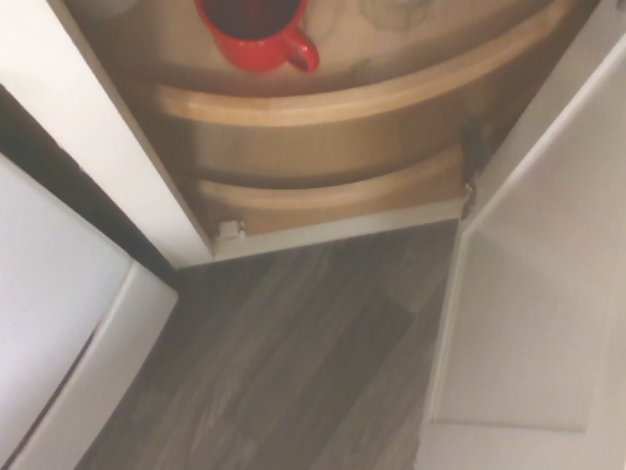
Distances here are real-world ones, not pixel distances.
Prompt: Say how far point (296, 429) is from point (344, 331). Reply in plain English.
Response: 141 mm or so.

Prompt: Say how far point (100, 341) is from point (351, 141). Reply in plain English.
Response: 383 mm or so.

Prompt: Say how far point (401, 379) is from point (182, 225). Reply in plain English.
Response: 409 mm or so.

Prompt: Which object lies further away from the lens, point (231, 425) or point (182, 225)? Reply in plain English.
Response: Point (231, 425).

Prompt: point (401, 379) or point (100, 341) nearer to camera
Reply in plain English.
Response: Going with point (100, 341).

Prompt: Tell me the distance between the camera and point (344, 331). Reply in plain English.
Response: Close to 1163 mm.

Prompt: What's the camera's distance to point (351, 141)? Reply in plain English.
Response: Around 1060 mm.

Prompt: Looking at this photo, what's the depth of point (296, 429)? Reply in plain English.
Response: About 1141 mm.

